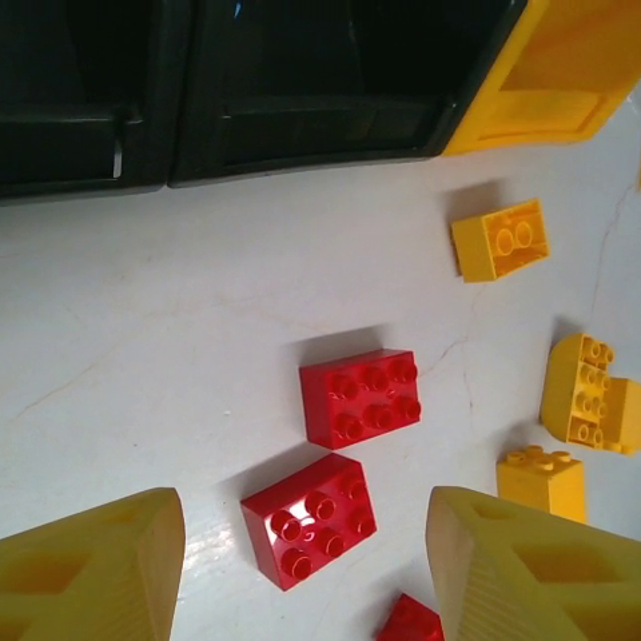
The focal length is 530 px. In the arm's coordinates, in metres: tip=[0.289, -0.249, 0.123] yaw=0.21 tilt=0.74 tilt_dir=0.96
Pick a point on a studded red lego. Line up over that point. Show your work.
Studded red lego: at (411, 621)
Spot straight below the gripper: (134, 430)
Error right in the image ≈ 0.119 m
Error up in the image ≈ -0.097 m
Image right, in the arm's axes = (cos(yaw), sin(yaw)) = (cos(0.21), sin(0.21)) = (0.978, 0.208)
Image up, in the arm's axes = (-sin(yaw), cos(yaw)) = (-0.208, 0.978)
Move = error right * image right + error up * image up = 0.119 * (0.978, 0.208) + (-0.097) * (-0.208, 0.978) = (0.137, -0.070) m
Goal = tip + move = (0.289, -0.249) + (0.137, -0.070) = (0.426, -0.319) m
Length of the move = sqrt(0.137^2 + (-0.070)^2) = 0.154 m
Already lined up (within 0.02 m)? 0.154 >= 0.02, so no
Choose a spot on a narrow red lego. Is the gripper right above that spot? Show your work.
Narrow red lego: at (314, 514)
Spot straight below the gripper: (134, 430)
Error right in the image ≈ 0.061 m
Error up in the image ≈ -0.035 m
Image right, in the arm's axes = (cos(yaw), sin(yaw)) = (cos(0.21), sin(0.21)) = (0.978, 0.208)
Image up, in the arm's axes = (-sin(yaw), cos(yaw)) = (-0.208, 0.978)
Move = error right * image right + error up * image up = 0.061 * (0.978, 0.208) + (-0.035) * (-0.208, 0.978) = (0.067, -0.022) m
Goal = tip + move = (0.289, -0.249) + (0.067, -0.022) = (0.356, -0.271) m
Length of the move = sqrt(0.067^2 + (-0.022)^2) = 0.071 m
Lined up (within 0.02 m)? 0.071 >= 0.02, so no
